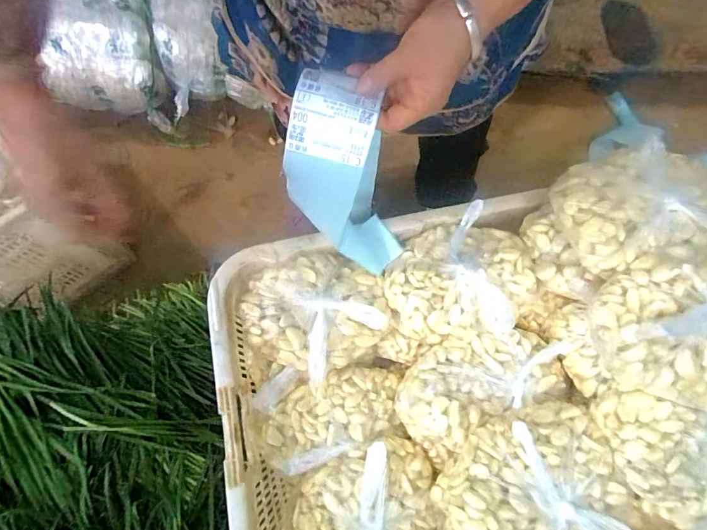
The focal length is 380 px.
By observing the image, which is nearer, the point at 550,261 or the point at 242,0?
the point at 242,0

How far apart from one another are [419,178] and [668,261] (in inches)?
18.48

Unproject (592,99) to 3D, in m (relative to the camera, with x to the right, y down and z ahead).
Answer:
(0.638, -0.443, 1.044)

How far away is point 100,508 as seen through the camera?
0.527 m

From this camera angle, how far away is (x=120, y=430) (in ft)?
1.898

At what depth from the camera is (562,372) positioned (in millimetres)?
526

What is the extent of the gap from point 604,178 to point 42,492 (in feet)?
2.775

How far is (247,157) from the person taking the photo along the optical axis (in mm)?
963

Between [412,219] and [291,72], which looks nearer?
[291,72]

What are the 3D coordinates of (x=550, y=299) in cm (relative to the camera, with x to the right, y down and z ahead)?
(28.2, 5.0, 55.6)

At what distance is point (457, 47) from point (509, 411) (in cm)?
41.5

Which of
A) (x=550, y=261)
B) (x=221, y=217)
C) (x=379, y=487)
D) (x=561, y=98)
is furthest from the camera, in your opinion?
(x=561, y=98)

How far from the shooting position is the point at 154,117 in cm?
89.1

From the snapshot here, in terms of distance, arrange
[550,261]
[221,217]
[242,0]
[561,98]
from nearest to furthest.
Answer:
[242,0] → [550,261] → [221,217] → [561,98]

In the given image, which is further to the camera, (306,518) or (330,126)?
(306,518)

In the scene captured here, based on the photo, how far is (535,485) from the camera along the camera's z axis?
1.409 feet

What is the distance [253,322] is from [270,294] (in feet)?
0.144

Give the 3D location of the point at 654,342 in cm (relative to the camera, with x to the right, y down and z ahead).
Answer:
(31.5, 8.2, 40.8)

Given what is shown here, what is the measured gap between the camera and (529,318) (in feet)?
1.834

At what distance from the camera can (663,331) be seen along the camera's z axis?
1.287ft

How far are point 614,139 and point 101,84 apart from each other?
47.50 inches

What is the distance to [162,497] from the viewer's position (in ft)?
1.877

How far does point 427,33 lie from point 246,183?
729 millimetres
